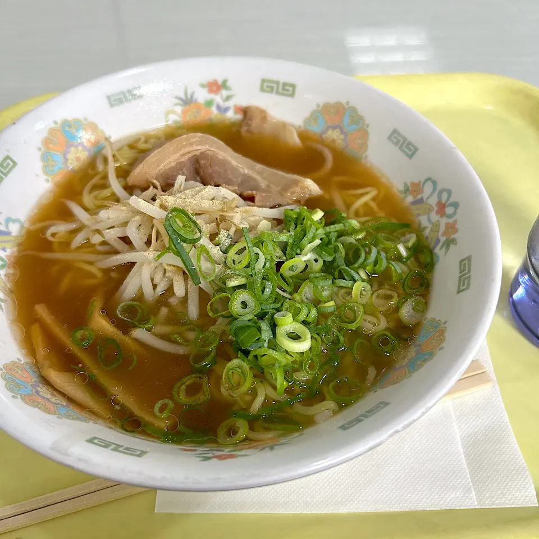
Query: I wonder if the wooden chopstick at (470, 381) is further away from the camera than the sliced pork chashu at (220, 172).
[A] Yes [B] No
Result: [B] No
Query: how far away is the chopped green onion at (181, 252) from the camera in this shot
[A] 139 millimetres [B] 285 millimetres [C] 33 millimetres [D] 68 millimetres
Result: [B] 285 millimetres
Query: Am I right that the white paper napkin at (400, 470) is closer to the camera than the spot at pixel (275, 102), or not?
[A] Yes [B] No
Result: [A] Yes
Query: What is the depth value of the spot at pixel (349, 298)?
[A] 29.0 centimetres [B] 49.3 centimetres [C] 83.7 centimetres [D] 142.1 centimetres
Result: [A] 29.0 centimetres
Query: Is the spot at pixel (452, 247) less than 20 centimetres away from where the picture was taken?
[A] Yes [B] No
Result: [B] No
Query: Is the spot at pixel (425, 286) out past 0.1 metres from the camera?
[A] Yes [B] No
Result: [A] Yes
